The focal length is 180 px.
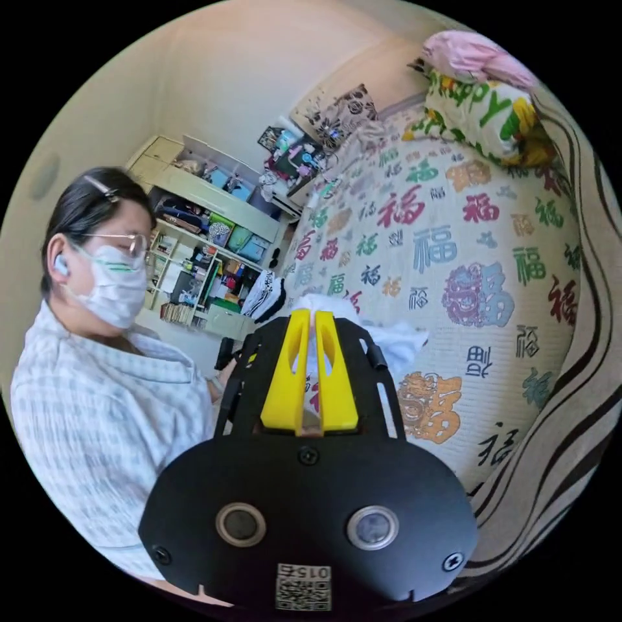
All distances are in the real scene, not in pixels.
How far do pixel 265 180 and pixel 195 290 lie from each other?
74.75 inches

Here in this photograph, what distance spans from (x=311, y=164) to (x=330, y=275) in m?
1.659

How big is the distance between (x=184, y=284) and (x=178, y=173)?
197.7 cm

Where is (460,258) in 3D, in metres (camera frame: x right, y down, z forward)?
(0.449, -0.166, 0.417)

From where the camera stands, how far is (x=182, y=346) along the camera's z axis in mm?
2635

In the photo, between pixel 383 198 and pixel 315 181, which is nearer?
pixel 383 198

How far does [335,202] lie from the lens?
3.672ft

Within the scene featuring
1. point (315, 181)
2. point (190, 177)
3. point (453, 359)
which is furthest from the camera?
point (190, 177)

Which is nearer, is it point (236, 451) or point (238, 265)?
point (236, 451)

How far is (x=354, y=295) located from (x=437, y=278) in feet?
1.057

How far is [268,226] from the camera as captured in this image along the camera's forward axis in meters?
2.926

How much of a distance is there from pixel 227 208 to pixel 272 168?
1.084 metres

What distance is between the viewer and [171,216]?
6.894 feet

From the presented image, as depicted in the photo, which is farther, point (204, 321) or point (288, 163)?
point (204, 321)

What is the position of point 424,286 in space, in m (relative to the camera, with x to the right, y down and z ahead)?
(0.351, -0.086, 0.491)

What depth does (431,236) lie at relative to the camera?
1.672 ft

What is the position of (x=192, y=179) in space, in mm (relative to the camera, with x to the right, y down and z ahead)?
(-1961, -2258, 2172)

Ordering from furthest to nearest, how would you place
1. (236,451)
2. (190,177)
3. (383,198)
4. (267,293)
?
(190,177) → (267,293) → (383,198) → (236,451)

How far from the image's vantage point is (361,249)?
0.763m

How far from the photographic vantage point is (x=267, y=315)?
1.252m

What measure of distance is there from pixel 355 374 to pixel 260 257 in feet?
10.526

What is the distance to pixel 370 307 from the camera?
24.77 inches

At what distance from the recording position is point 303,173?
1.787m
